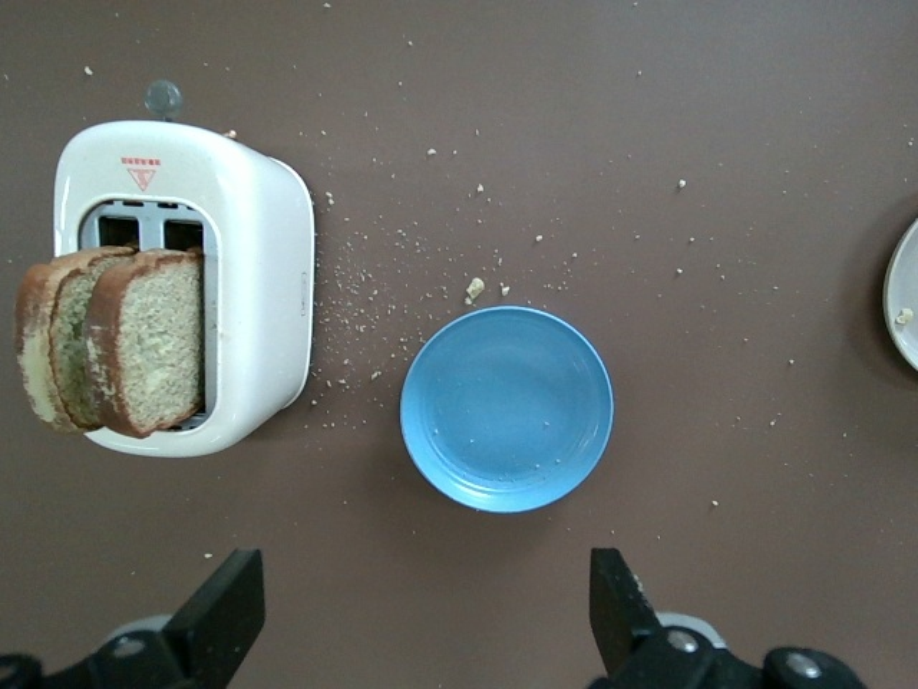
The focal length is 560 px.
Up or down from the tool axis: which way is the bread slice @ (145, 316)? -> up
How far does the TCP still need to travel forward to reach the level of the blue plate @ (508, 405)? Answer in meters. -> approx. 0.367 m
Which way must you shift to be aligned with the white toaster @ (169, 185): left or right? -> left
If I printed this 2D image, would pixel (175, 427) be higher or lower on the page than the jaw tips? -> higher
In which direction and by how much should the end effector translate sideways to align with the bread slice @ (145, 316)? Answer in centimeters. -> left: 16.9 cm
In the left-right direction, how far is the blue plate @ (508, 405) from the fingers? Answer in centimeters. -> right: 5.2 cm
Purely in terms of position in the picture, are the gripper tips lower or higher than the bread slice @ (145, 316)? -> lower
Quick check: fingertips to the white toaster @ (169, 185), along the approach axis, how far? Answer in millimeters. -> approx. 193 mm
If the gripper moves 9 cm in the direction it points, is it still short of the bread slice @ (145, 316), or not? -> yes
